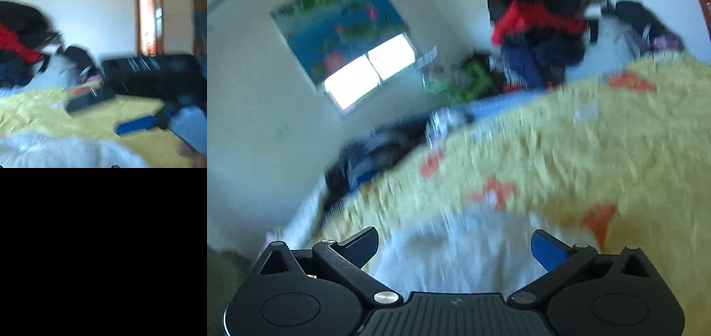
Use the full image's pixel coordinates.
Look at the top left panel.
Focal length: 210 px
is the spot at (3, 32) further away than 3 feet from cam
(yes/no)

Yes

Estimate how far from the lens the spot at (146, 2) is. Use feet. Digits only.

12

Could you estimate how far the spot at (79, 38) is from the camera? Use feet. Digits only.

7

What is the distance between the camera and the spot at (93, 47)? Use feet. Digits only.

7

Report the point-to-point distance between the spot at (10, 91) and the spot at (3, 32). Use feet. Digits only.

3

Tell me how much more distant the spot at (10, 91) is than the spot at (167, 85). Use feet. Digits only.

2

